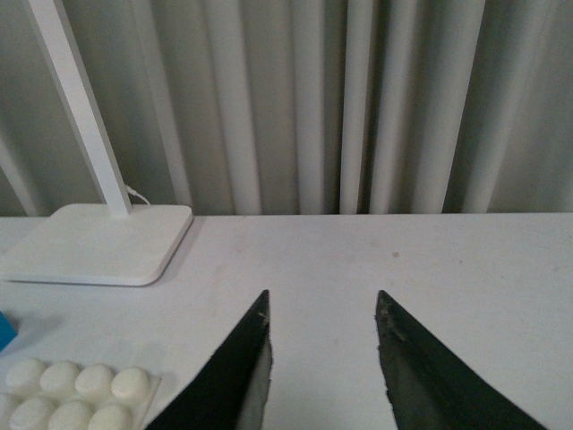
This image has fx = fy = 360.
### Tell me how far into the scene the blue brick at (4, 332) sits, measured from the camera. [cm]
Approximately 34.9 cm

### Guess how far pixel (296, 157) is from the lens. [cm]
Approximately 53.7 cm

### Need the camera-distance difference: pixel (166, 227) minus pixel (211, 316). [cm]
Approximately 11.9 cm

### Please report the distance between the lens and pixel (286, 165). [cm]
Approximately 54.7 cm

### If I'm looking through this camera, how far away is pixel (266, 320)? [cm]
Approximately 8.6 cm

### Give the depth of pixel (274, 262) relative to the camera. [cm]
Approximately 44.6 cm

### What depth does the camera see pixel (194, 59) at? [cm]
Approximately 47.1 cm

